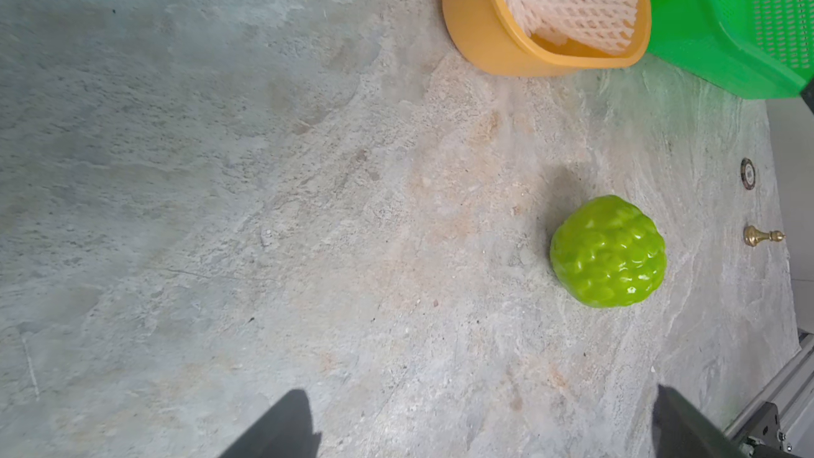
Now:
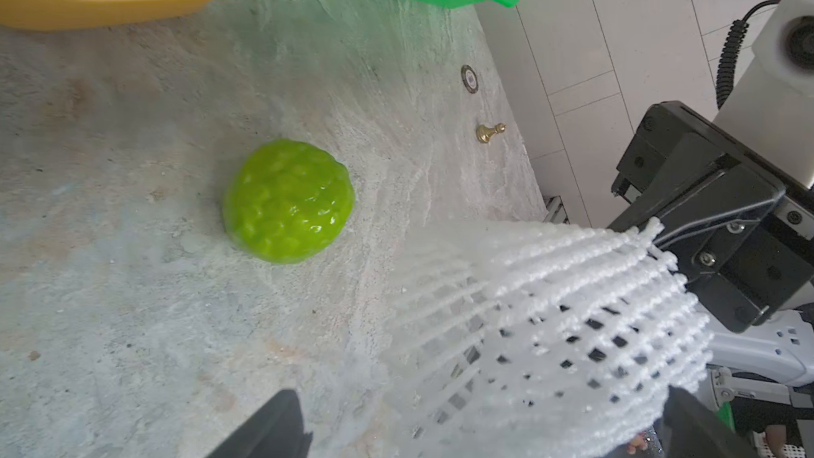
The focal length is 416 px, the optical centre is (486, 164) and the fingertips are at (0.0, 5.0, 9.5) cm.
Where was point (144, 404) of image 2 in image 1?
[475, 373]
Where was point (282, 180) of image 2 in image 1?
[620, 237]
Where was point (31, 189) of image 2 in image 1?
[460, 183]
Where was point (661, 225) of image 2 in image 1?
out of view
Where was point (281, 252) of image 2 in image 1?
[593, 296]
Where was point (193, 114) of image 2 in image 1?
[547, 152]
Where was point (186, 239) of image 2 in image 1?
[523, 252]
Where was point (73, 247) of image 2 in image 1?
[469, 232]
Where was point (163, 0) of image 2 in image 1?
[572, 66]
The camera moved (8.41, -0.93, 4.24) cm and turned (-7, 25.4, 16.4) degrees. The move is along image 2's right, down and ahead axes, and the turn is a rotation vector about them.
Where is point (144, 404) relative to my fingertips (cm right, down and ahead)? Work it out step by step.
Match in image 1: (475, 373)
Lens distortion: small
Corrected for the turn = (475, 373) rotated by (7, -25.4, -16.4) degrees = (342, 348)
Shift in x = 342 − 144 = 198 px
Pixels from centre = 342 − 486 = -144 px
Depth = (focal length × move right − pixels from centre × move ahead) / shift = (416 × 8.41 − (-144) × 4.24) / 198 = (3498.56 − (-610.56)) / 198 = 4109.12 / 198 = 20.8 cm
Right of the camera ≈ -17.1 cm
Down from the camera ≈ 11.2 cm
Offset = (right, down, depth) − fingertips = (-17.1, 11.2, 20.8) − (0.0, 5.0, 9.5) = (-17.1, 6.2, 11.3) cm
If I closed now, would that point be between the fingertips? no
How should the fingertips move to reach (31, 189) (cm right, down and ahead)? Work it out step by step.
Match in image 1: (460, 183)
Lens distortion: small
Corrected for the turn = (460, 183) rotated by (7, -25.4, -16.4) degrees = (258, 168)
Shift in x = 258 − 31 = 227 px
Pixels from centre = 258 − 486 = -228 px
Depth = (focal length × move right − pixels from centre × move ahead) / shift = (416 × 8.41 − (-228) × 4.24) / 227 = (3498.56 − (-966.72)) / 227 = 4465.28 / 227 = 19.7 cm
Right of the camera = (x − centre x) × depth / focal length = (31 − 486) × 19.7 / 416 = -21.5 cm
Down from the camera = (y − centre y) × depth / focal length = (189 − 164) × 19.7 / 416 = 1.2 cm
Offset = (right, down, depth) − fingertips = (-21.5, 1.2, 19.7) − (0.0, 5.0, 9.5) = (-21.5, -3.8, 10.2) cm
If I closed now, would that point be between the fingertips? no
